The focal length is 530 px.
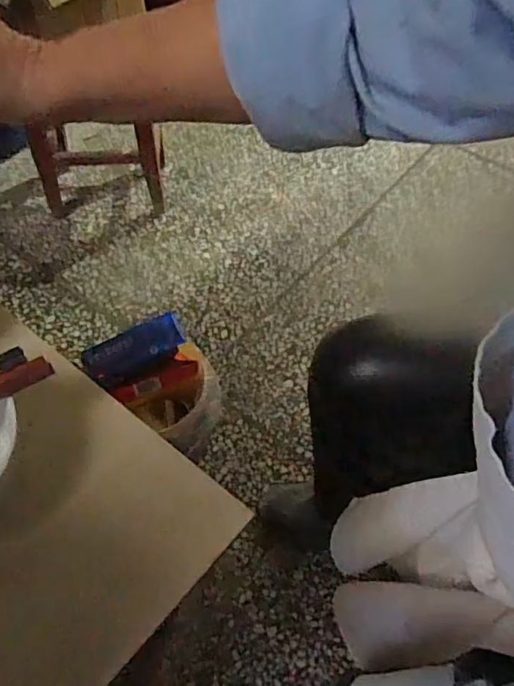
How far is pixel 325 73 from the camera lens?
0.326m

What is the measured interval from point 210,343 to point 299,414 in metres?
0.228

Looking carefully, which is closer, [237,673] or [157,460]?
[157,460]

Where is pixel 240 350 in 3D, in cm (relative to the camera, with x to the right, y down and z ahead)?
(-4.2, 2.7, 103.8)

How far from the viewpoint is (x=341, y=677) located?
2.274 ft

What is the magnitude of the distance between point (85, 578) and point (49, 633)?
0.042 m

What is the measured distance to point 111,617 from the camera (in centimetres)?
32.1

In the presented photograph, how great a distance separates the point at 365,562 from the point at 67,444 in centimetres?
42.2

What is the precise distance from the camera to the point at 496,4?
26.5 cm

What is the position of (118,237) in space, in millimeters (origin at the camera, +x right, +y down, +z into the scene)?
(-321, -222, 1200)

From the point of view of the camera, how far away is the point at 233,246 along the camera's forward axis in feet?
3.942

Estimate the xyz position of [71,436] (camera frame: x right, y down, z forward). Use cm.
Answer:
(-14.6, 7.6, 39.0)

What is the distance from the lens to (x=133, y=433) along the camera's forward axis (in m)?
0.398

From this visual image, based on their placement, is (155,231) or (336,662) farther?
(155,231)

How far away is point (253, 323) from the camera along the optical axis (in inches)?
42.12

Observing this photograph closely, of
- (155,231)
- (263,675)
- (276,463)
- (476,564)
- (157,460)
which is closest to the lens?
(157,460)

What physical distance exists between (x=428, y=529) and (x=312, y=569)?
30.1cm

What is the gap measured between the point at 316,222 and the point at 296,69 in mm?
948

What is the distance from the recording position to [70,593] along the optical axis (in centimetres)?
32.9

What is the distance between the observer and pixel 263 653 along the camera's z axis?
0.712 meters

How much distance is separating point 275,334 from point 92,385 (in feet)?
2.197

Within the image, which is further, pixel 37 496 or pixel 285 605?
pixel 285 605

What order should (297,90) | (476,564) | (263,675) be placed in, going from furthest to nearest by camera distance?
1. (263,675)
2. (476,564)
3. (297,90)
